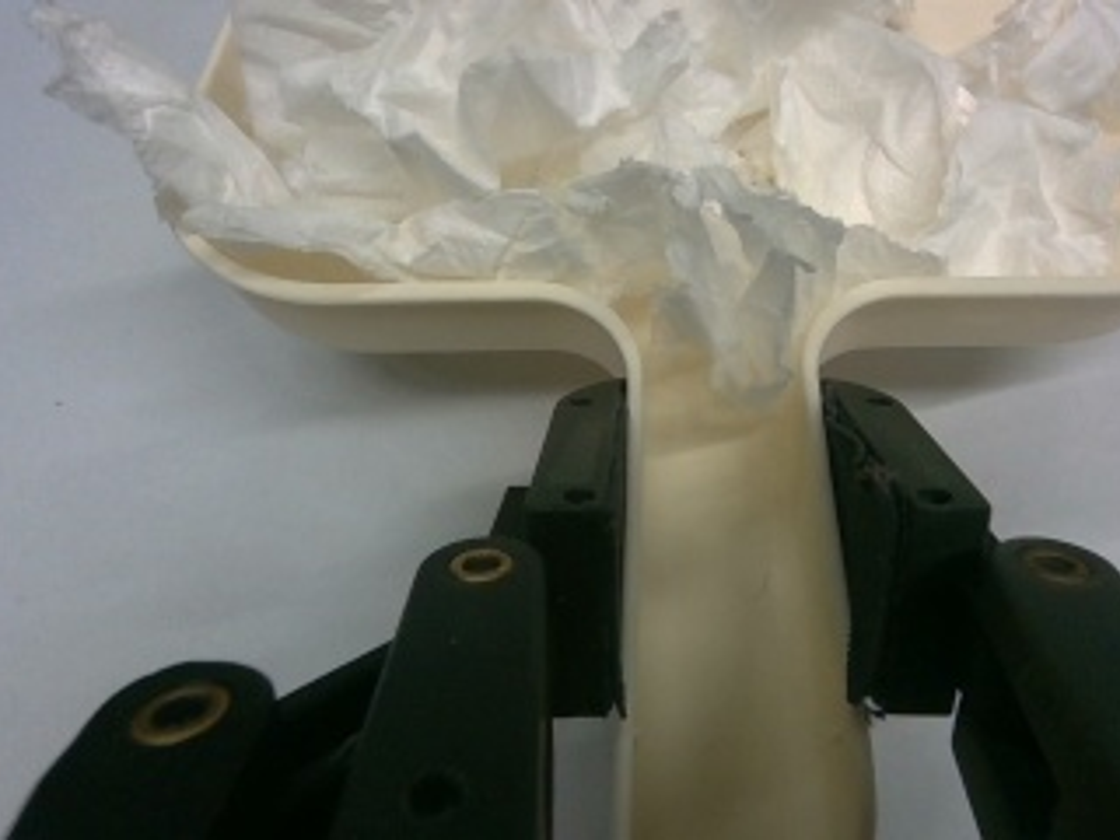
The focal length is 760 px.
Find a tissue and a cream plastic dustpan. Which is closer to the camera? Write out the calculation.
Tissue: at (638, 124), depth ≈ 11.7 cm
Cream plastic dustpan: at (747, 764), depth ≈ 8.0 cm
Comparison: 8.0 < 11.7
Answer: cream plastic dustpan
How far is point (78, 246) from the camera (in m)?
0.182
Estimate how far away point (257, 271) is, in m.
0.101
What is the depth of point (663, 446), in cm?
10.0
